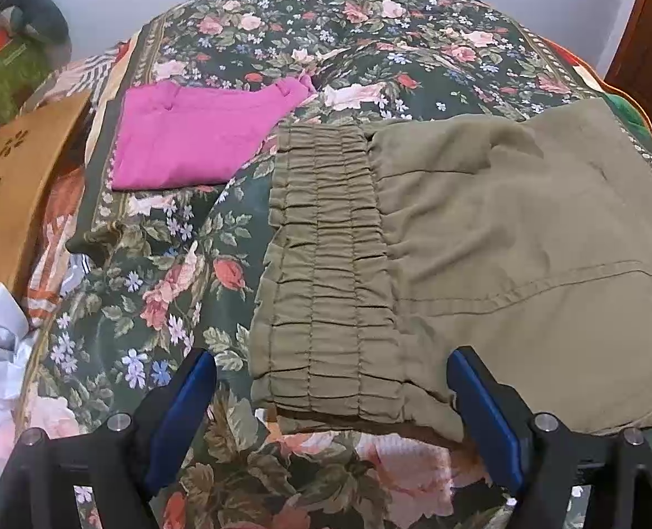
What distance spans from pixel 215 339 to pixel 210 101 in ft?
1.124

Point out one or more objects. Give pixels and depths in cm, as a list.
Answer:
- gathered elastic waistband [323, 282]: 13.0 cm
- folded pink garment [201, 132]: 34.6 cm
- floral bedspread [306, 516]: 9.9 cm

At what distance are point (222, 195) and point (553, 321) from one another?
0.202 metres

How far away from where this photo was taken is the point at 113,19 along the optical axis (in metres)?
0.945

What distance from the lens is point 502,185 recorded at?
0.558 feet

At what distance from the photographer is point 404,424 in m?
0.108

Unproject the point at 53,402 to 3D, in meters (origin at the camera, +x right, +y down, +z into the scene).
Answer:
(-0.195, 0.099, 0.171)

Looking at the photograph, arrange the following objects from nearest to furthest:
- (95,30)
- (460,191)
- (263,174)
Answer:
(460,191)
(263,174)
(95,30)

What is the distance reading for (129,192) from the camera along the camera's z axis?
30.6 cm

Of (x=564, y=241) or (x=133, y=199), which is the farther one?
(x=133, y=199)

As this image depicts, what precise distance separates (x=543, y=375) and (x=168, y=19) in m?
0.742

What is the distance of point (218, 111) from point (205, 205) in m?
0.141

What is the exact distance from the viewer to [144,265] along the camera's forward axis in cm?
25.6

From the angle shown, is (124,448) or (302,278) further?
(302,278)

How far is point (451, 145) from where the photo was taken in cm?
18.0

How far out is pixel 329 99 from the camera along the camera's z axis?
0.281 metres

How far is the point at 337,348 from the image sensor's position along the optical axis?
114 millimetres

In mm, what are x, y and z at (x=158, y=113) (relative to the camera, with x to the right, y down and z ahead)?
(-200, -179, 345)
